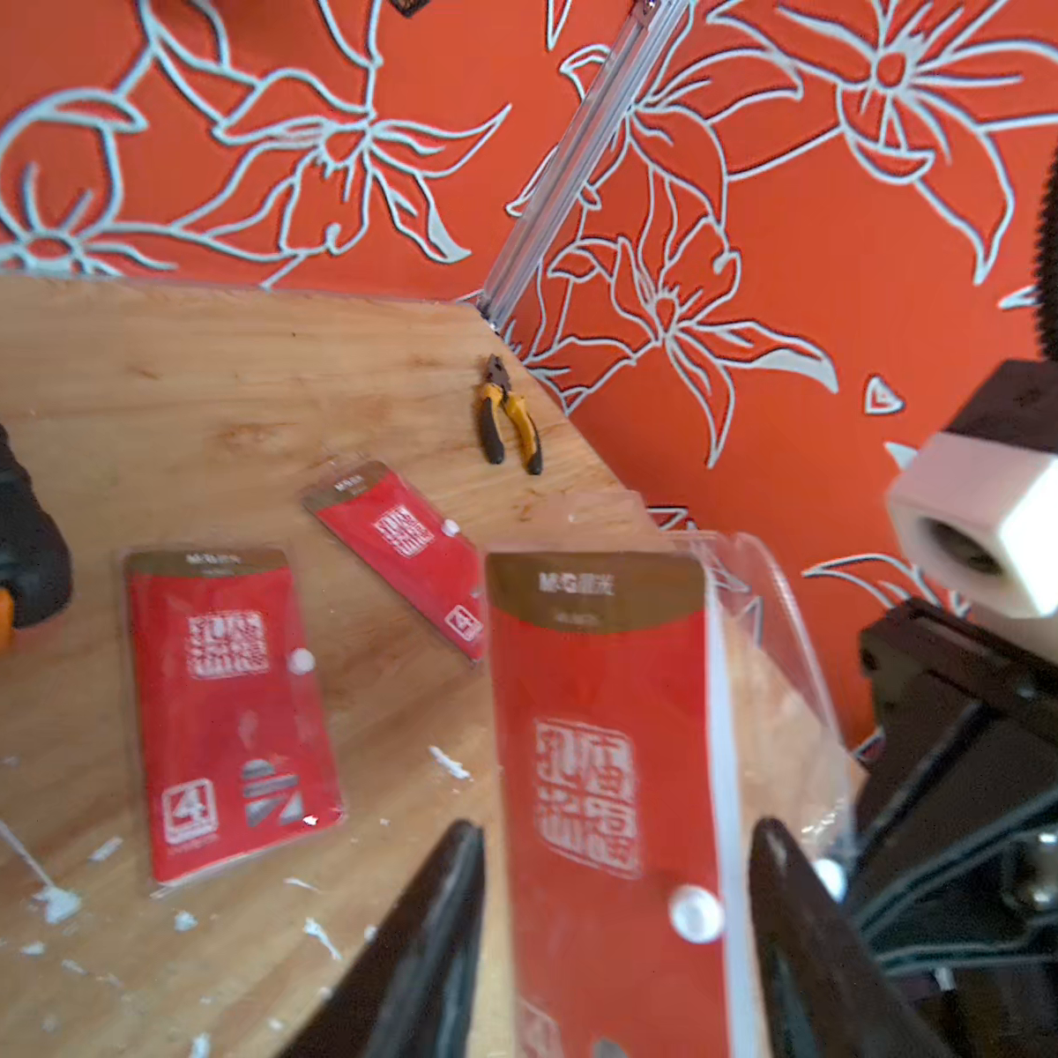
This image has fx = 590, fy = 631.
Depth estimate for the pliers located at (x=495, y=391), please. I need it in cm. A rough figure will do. Approximately 62 centimeters
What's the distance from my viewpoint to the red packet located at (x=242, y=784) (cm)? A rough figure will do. Approximately 28 centimeters
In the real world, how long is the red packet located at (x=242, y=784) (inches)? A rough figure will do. Approximately 6 inches
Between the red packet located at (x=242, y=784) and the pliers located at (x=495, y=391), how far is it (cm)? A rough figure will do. Approximately 42 centimeters
